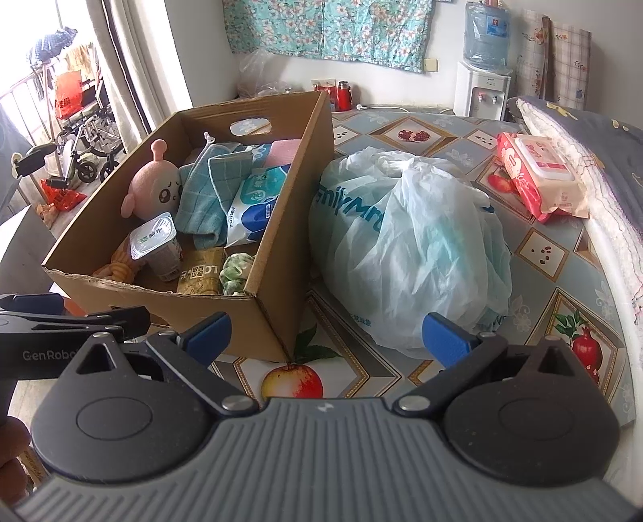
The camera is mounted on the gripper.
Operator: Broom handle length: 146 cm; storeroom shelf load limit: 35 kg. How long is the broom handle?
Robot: The broom handle is 146 cm long.
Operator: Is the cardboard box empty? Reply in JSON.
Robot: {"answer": false}
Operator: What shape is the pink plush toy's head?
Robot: Round, with a knob on top
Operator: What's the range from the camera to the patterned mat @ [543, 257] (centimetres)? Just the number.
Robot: 31.1
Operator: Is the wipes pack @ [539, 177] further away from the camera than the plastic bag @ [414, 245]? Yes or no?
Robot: yes
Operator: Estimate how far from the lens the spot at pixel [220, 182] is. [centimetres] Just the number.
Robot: 35.8
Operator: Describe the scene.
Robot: An open cardboard box of small items, including a pink plush toy and a blue cloth, sits on a fruit-patterned surface beside a full plastic bag. A red and white pack lies to the right near some bedding, and a water dispenser stands at the back. Dark gripper jaws with blue tips fill the foreground.
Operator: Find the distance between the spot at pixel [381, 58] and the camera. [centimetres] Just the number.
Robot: 156.6
